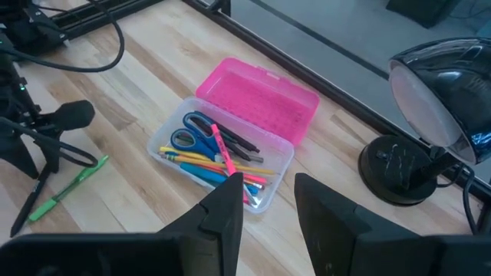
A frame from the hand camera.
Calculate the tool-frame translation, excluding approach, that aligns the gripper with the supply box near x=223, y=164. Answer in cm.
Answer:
left by 4.8; down by 12.4
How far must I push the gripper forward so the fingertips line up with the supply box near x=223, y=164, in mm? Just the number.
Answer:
269
